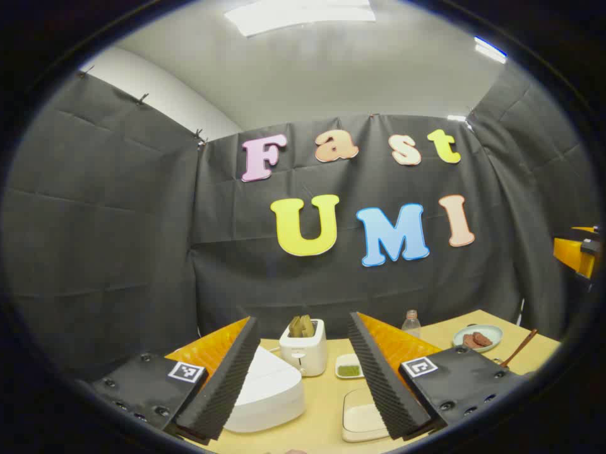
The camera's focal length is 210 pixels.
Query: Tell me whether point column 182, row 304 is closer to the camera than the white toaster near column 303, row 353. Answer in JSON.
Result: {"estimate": false}
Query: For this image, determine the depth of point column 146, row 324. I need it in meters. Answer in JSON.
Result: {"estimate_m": 0.632}
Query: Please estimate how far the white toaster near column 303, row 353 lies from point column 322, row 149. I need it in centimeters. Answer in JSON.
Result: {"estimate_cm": 109.9}
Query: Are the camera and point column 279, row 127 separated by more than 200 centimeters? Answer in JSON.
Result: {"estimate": false}
